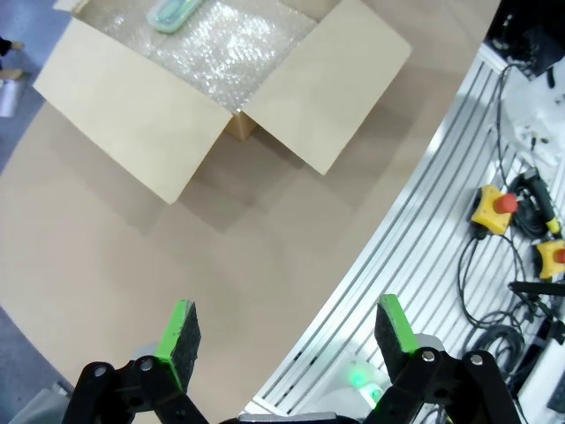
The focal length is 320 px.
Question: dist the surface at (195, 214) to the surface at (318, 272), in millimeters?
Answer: 187 mm

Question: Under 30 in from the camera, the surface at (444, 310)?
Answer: yes

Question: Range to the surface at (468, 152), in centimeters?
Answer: 62 cm

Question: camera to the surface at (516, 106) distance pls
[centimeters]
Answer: 58 cm

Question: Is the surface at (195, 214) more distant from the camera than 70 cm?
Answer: no

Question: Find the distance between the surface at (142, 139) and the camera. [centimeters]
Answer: 36 cm

